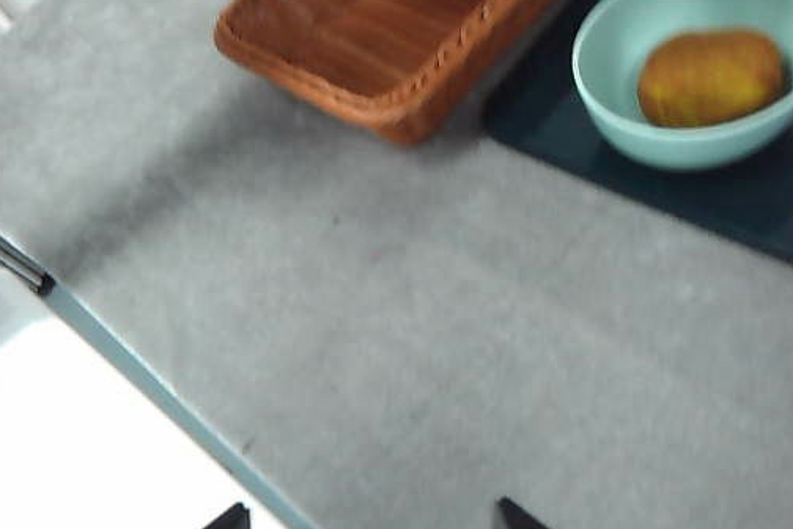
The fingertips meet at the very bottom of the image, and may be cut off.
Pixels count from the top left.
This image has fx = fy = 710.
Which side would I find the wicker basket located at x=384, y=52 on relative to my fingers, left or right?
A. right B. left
A. right

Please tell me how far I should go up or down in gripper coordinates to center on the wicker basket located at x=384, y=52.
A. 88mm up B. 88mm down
A. 88mm up

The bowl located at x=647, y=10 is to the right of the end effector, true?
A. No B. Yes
B. Yes

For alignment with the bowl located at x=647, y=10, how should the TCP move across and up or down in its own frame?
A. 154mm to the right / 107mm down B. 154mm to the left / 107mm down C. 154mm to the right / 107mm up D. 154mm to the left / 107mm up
C. 154mm to the right / 107mm up

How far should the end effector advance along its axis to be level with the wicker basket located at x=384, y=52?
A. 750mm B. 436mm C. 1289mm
B. 436mm

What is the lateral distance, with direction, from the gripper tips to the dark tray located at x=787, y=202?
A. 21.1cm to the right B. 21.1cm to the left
A. 21.1cm to the right

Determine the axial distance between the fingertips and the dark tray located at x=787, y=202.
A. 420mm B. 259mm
B. 259mm

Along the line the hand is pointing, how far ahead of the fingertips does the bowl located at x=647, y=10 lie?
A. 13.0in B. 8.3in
A. 13.0in

